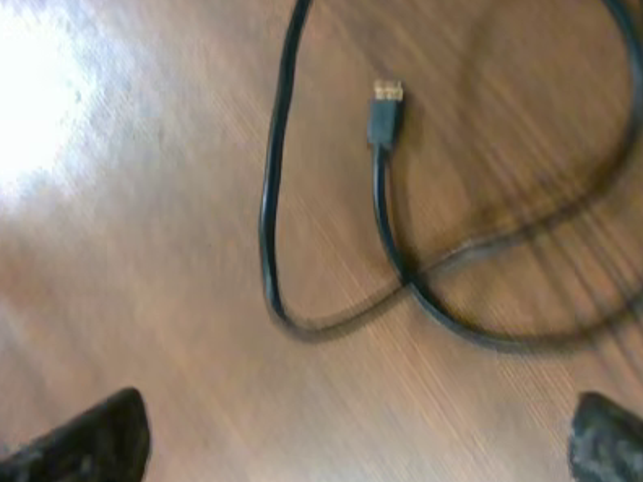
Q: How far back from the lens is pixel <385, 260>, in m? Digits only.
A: 0.25
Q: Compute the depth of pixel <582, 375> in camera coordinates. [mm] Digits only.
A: 224
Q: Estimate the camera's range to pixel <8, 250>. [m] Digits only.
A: 0.31
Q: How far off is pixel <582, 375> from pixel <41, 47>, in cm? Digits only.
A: 32
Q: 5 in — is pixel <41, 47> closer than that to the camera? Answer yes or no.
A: No
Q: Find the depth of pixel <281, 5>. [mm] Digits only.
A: 254
